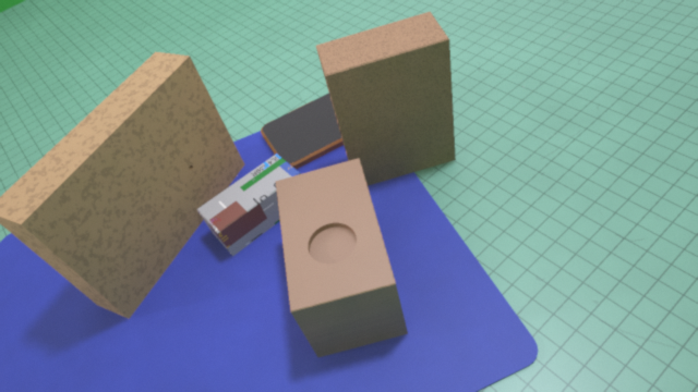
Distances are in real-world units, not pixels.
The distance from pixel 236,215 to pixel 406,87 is 15 centimeters.
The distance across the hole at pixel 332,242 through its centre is 3 centimeters.
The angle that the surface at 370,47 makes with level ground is 0 degrees.
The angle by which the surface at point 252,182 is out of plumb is 90 degrees.
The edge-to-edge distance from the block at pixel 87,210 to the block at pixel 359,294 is 9 centimeters.
